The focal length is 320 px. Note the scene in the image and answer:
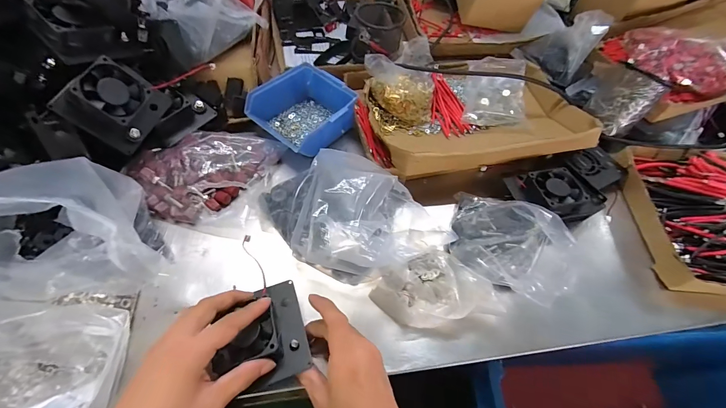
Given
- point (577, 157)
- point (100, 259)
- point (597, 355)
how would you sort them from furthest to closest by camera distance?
1. point (597, 355)
2. point (577, 157)
3. point (100, 259)

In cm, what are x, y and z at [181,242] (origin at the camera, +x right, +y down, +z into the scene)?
(-23.4, 4.9, 41.5)

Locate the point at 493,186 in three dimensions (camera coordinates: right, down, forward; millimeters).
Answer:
(208, -28, 512)

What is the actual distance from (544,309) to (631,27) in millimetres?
643

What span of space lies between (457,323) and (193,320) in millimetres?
288

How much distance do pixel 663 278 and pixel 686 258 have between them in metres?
0.04

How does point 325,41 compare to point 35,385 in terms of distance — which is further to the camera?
point 325,41

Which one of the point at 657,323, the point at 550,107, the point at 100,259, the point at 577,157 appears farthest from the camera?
the point at 550,107

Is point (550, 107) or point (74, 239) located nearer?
point (74, 239)

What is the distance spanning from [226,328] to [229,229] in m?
0.17

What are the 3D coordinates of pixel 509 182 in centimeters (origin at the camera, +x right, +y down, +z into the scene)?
(20.9, -3.1, 46.1)

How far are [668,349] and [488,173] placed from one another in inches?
27.57

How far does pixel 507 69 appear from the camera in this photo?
56.1 centimetres

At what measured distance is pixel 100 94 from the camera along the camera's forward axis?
370mm

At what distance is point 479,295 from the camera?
14.21 inches

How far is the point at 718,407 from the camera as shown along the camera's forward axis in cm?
67.8

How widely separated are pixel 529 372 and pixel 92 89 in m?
1.21

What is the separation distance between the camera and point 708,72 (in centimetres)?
56.3

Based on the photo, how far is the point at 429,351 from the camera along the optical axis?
364 millimetres

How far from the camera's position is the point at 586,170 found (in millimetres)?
496

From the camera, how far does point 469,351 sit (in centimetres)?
36.6

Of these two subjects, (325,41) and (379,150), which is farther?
(325,41)

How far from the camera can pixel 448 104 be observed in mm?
558
